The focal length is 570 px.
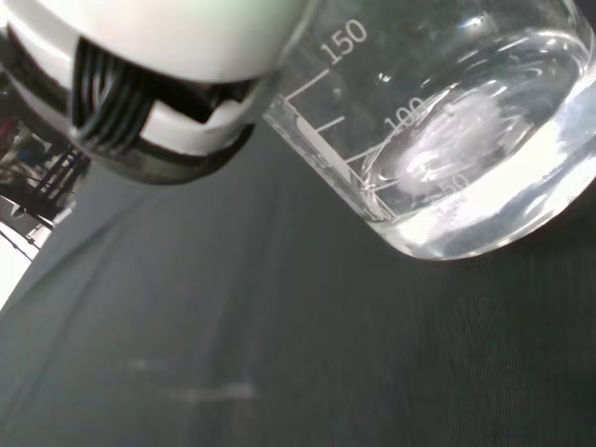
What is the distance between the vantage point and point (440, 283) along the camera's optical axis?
0.574ft

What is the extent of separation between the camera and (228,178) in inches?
14.81

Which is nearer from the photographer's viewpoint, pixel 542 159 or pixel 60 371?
pixel 542 159

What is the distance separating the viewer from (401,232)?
151mm

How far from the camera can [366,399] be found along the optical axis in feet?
0.55

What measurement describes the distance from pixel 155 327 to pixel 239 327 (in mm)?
84

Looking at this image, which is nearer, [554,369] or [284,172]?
[554,369]

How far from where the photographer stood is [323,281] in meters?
0.22

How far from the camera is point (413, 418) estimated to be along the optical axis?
15.2 cm

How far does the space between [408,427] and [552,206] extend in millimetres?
68

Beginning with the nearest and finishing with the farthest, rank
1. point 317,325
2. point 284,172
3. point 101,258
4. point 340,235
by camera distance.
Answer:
point 317,325 < point 340,235 < point 284,172 < point 101,258

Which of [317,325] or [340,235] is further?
[340,235]

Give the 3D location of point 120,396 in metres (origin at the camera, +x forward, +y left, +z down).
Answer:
(0.286, 0.090, 0.086)

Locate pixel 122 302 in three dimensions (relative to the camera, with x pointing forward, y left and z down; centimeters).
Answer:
(37.1, 11.6, 5.1)

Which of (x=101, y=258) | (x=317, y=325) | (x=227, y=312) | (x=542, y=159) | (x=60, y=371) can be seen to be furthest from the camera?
(x=101, y=258)

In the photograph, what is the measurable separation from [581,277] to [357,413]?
72 mm

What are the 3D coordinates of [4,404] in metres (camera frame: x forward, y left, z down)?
(0.414, 0.214, 0.130)

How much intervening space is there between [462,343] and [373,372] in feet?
0.10

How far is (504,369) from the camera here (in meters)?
0.14

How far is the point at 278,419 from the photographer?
19.0 cm

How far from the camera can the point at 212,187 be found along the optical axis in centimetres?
38.7

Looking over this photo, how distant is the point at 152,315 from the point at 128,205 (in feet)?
0.76

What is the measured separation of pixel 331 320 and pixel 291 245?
6.3cm
